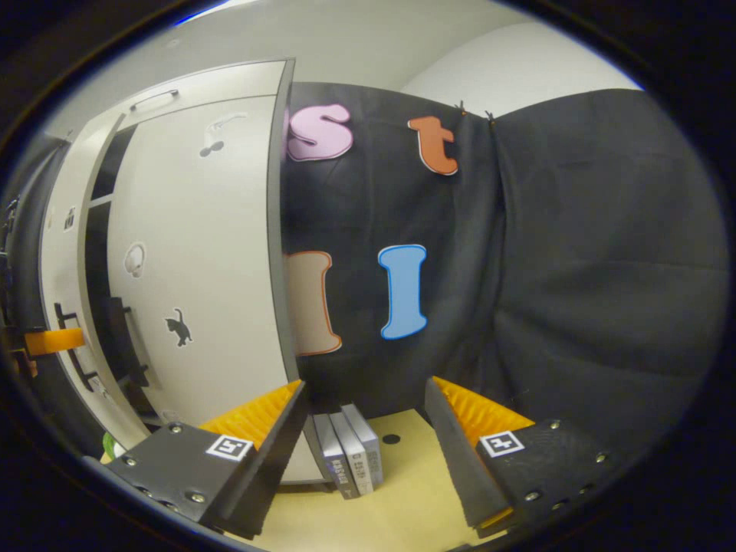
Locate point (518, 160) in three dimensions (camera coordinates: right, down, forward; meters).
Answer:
(0.564, -0.494, 0.707)

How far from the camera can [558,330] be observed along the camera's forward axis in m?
0.585

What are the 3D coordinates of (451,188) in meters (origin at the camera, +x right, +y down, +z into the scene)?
(0.278, -0.327, 0.739)

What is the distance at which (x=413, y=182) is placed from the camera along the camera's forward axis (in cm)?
68.4

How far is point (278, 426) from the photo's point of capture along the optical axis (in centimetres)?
8.6

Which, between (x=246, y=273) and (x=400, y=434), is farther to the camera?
(x=400, y=434)

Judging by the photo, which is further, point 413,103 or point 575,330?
point 413,103

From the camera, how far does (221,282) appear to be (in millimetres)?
260

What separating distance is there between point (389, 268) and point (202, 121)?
59.5cm

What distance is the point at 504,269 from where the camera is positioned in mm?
798

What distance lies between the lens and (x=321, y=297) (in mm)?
635

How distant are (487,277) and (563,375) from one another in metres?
0.478

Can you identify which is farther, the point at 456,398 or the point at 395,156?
the point at 395,156

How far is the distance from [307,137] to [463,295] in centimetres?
72.6

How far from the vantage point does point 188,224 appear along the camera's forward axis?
0.242 metres

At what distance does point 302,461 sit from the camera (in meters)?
0.303

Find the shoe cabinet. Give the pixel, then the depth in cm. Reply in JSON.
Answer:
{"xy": [195, 268], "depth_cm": 24.9}

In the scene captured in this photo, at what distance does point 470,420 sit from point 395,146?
78.1 cm
